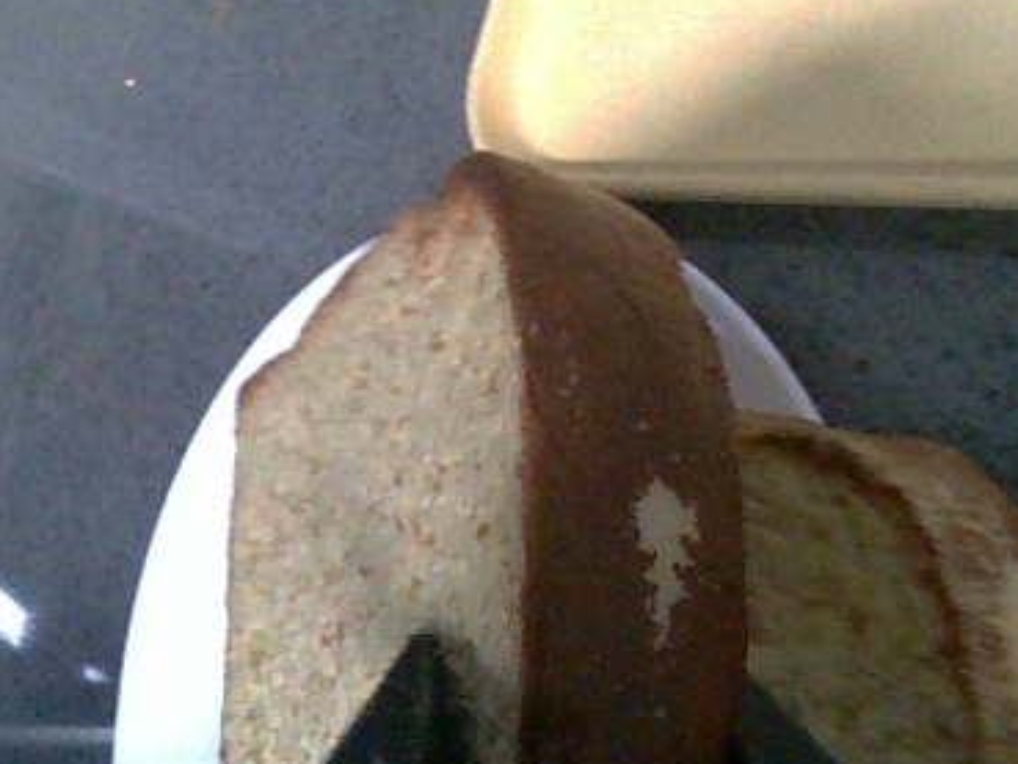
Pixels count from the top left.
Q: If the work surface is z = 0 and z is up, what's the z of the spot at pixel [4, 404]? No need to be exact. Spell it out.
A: Zero inches
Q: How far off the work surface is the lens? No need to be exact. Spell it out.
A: Seven inches
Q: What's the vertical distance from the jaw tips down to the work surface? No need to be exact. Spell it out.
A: Four inches
